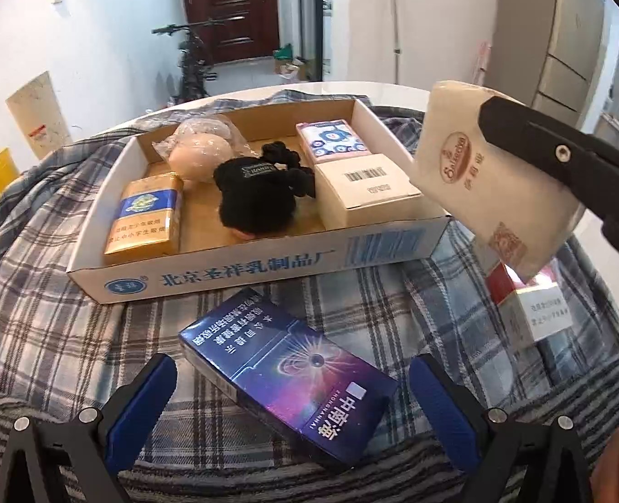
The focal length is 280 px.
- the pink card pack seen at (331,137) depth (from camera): 23.8 cm
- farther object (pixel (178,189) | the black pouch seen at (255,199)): Pixel (178,189)
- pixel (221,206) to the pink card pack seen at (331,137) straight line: 12.2 cm
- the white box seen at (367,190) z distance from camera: 15.8 cm
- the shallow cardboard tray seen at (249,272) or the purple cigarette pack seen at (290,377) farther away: The shallow cardboard tray
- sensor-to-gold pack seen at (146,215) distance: 18.2 cm
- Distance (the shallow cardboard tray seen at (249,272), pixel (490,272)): 16.1 cm
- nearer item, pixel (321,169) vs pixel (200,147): Pixel (321,169)
